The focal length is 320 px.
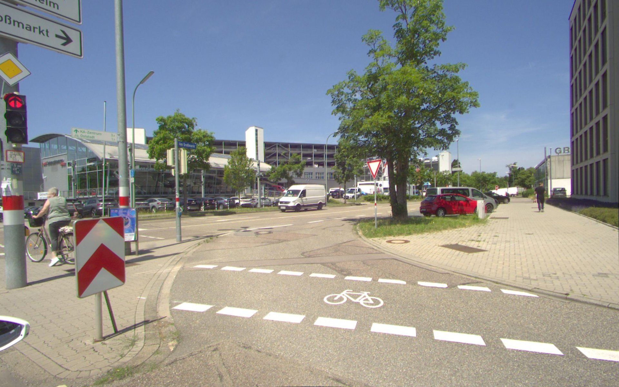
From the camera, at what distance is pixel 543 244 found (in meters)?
9.18

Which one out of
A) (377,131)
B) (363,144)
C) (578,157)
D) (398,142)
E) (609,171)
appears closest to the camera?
(398,142)

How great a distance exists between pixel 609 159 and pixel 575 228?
21048mm

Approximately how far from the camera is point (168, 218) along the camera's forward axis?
22.6 metres

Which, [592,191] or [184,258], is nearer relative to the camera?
[184,258]

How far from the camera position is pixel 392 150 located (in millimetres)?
13753

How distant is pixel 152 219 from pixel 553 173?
65978 millimetres

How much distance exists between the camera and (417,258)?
817 centimetres

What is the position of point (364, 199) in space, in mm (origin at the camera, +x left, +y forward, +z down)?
(-10011, 58344, -54)

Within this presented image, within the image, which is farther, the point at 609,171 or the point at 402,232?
the point at 609,171

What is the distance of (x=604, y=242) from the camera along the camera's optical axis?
29.6ft

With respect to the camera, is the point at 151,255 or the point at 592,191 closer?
the point at 151,255

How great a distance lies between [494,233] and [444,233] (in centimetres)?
164

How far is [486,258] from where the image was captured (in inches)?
307

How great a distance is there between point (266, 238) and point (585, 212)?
17037 millimetres

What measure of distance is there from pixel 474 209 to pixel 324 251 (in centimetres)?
1423

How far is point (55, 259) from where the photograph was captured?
728 cm

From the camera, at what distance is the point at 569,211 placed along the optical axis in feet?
68.1

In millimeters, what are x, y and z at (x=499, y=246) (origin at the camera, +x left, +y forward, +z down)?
(-5429, 9057, 1296)

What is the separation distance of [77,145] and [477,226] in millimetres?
52235

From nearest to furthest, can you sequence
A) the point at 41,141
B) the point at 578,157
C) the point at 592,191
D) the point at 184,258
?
the point at 184,258 < the point at 592,191 < the point at 578,157 < the point at 41,141

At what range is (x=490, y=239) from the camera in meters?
10.2

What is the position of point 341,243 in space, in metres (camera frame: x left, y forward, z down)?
(-1.07, 10.70, 1.43)
